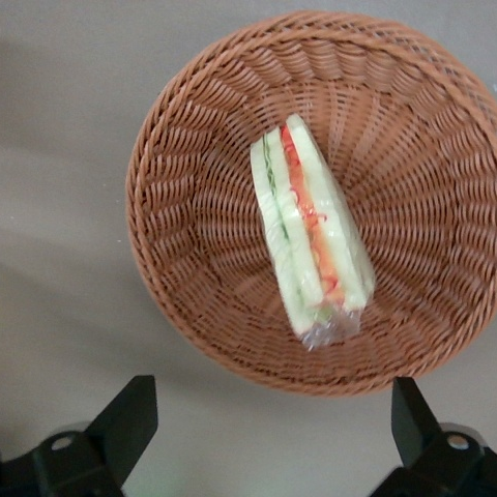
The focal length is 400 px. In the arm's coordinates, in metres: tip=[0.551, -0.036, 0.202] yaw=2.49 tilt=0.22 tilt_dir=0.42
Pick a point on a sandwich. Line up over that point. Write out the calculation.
Sandwich: at (310, 241)
Spot straight below the gripper: (299, 297)
Gap right in the picture ≈ 0.005 m
Gap up in the picture ≈ 0.028 m
Picture right, in the arm's axes = (cos(yaw), sin(yaw)) = (cos(2.49), sin(2.49)) = (-0.795, 0.606)
Picture up, in the arm's axes = (-sin(yaw), cos(yaw)) = (-0.606, -0.795)
Move = gap right × picture right + gap up × picture up = 0.005 × (-0.795, 0.606) + 0.028 × (-0.606, -0.795) = (-0.021, -0.019) m
Target = tip + move = (0.551, -0.036) + (-0.021, -0.019) = (0.530, -0.055) m
Length of the move = √((-0.021)² + (-0.019)²) = 0.028 m
Lined up before the move (within 0.02 m)? 0.028 ≥ 0.02, so no
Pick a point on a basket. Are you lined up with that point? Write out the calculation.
Basket: at (460, 207)
Spot straight below the gripper: (299, 297)
Gap right in the picture ≈ 0.116 m
Gap up in the picture ≈ 0.029 m
Picture right, in the arm's axes = (cos(yaw), sin(yaw)) = (cos(2.49), sin(2.49)) = (-0.795, 0.606)
Picture up, in the arm's axes = (-sin(yaw), cos(yaw)) = (-0.606, -0.795)
Move = gap right × picture right + gap up × picture up = 0.116 × (-0.795, 0.606) + 0.029 × (-0.606, -0.795) = (-0.110, 0.047) m
Target = tip + move = (0.551, -0.036) + (-0.110, 0.047) = (0.441, 0.011) m
Length of the move = √((-0.110)² + 0.047²) = 0.120 m
Lined up (within 0.02 m)? 0.120 ≥ 0.02, so no
